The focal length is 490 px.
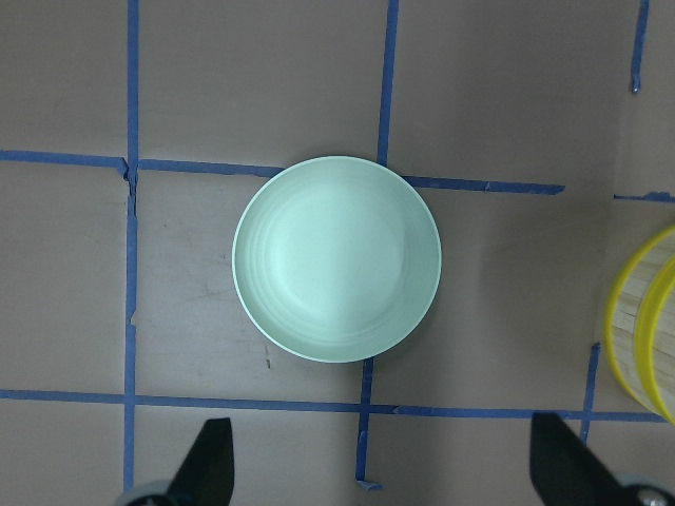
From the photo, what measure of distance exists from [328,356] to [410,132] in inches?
9.12

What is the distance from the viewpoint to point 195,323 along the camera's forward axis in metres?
0.500

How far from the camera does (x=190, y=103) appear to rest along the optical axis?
459mm

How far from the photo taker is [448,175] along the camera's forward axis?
483 millimetres

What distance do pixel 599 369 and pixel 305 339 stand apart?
12.56 inches

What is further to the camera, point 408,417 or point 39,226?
point 408,417

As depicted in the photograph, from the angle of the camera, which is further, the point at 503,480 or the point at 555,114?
the point at 503,480

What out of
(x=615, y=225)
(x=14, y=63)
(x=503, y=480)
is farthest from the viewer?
(x=503, y=480)

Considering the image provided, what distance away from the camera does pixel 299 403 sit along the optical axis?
1.703ft

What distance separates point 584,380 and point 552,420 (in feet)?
1.487

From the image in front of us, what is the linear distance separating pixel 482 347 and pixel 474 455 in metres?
0.129

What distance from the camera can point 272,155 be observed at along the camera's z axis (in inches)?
18.56

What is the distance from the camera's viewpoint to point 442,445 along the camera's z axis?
54.3 cm

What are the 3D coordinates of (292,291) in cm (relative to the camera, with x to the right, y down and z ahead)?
(-5.3, 3.8, 49.2)

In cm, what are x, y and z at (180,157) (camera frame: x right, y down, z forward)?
(-15.7, -9.1, 46.8)

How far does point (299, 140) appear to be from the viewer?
47.0 cm

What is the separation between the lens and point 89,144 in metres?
0.461

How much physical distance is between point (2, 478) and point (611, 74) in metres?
0.747

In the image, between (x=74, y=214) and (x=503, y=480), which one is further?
(x=503, y=480)

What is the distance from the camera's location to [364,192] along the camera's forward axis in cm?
47.7

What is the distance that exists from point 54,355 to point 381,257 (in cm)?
34.8

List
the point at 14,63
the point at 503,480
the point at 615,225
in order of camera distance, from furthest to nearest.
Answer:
the point at 503,480 → the point at 615,225 → the point at 14,63

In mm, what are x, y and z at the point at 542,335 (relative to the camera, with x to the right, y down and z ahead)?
(208, 87, 522)
